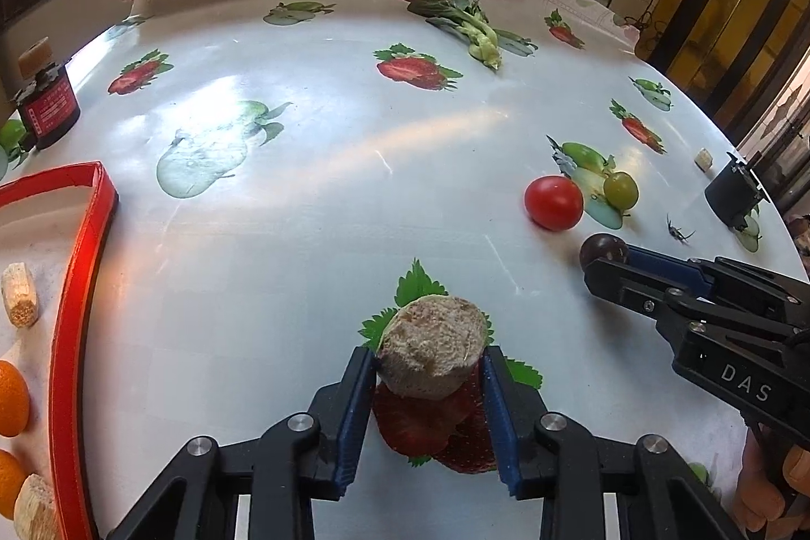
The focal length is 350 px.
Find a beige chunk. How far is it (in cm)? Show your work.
Location: (432, 345)
Opposite edges: (425, 398), (438, 295)
Span in pixels = √((438 - 425)² + (398 - 295)²) = 104 px
Physical span ≈ 3.7 cm
Depth = focal length · physical span / span in pixels = 350 · 3.7 / 104 = 12.5 cm
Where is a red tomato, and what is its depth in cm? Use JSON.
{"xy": [554, 202], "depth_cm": 17.8}
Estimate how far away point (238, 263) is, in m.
0.142
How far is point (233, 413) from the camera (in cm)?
11.0
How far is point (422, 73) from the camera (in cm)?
26.3
